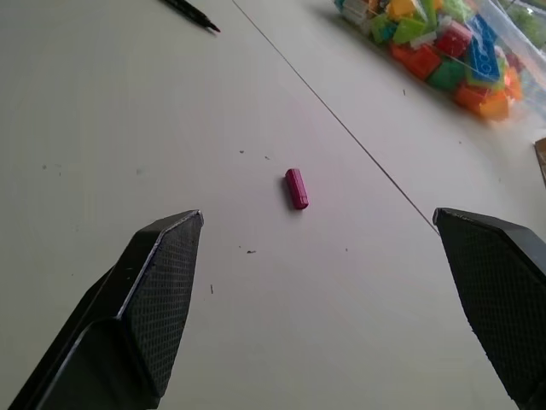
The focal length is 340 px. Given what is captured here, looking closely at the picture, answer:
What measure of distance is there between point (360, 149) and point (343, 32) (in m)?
0.25

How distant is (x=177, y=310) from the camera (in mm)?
81

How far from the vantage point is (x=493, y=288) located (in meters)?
0.07

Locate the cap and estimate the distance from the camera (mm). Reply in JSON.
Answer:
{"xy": [296, 187], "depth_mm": 261}

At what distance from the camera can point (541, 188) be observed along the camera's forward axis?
1.442 ft

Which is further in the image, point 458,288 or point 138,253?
point 458,288

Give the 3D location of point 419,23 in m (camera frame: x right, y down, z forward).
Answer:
(0.209, -0.249, 0.461)

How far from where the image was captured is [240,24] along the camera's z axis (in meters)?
0.40

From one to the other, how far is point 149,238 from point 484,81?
529mm

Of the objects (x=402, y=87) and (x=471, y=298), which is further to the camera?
(x=402, y=87)

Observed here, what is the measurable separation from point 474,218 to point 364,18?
1.662 feet

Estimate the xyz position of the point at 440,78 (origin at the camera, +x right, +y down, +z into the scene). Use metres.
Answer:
(0.250, -0.181, 0.484)

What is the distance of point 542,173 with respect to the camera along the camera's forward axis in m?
0.46

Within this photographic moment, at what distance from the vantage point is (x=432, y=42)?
471 mm

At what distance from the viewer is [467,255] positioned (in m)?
0.09

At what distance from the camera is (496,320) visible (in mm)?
74

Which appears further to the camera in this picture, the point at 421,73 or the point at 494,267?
the point at 421,73

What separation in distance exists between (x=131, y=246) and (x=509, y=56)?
0.63 meters
